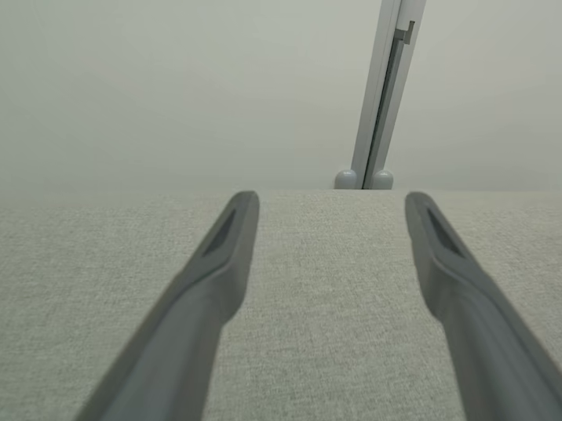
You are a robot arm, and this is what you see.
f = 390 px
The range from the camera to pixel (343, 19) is 54.7 centimeters.
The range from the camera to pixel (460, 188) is 72.8 centimeters.
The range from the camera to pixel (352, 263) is 27.7 centimeters.
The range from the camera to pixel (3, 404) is 19.1 centimeters.
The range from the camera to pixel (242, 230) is 9.2 centimeters.
